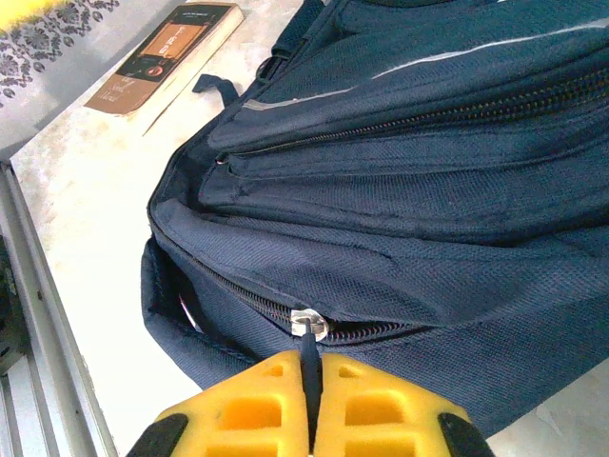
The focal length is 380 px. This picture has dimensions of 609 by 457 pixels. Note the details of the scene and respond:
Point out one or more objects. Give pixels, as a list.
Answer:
- student bag [427, 171]

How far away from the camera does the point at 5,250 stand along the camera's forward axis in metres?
0.43

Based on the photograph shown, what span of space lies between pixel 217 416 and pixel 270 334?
0.07 m

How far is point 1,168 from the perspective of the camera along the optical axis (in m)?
0.55

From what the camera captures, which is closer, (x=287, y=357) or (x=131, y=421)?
(x=287, y=357)

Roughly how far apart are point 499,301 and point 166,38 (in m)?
0.55

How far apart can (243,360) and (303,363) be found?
0.227 ft

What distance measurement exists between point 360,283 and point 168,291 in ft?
0.39

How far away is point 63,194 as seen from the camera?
17.60 inches

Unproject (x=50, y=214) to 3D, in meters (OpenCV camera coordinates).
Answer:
(-0.300, -0.021, 0.437)

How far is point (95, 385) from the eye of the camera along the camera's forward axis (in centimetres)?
29.6

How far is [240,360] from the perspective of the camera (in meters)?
0.15

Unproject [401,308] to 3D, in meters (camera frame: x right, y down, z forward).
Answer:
(0.027, 0.021, 0.105)

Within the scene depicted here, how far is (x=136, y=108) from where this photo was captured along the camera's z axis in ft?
1.41

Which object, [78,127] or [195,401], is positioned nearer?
[195,401]

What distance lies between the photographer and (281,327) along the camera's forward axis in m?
0.13

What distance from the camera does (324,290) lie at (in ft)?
0.37

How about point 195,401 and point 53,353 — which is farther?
point 53,353
